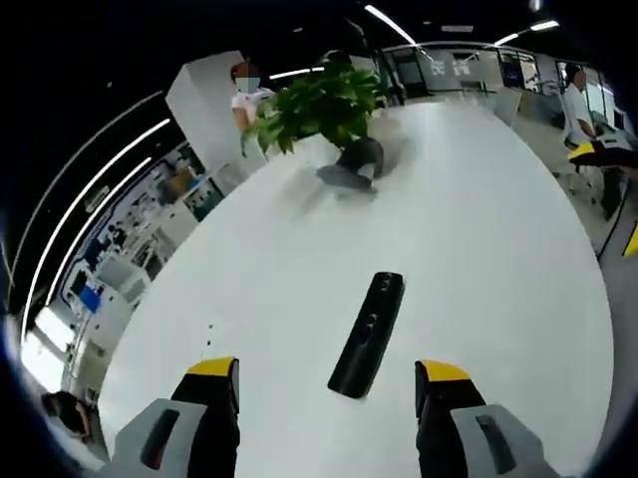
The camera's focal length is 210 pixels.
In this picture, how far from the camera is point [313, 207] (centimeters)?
45.0

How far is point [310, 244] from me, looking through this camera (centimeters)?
36.4

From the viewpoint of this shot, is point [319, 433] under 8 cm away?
no

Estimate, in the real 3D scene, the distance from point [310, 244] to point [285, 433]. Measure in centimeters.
29.2

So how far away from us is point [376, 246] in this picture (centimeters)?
30.3

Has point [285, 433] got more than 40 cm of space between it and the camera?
no

